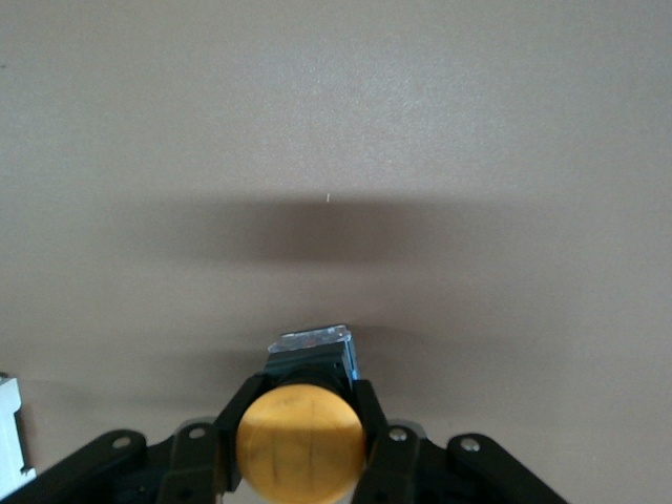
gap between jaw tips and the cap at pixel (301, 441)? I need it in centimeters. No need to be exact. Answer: 5
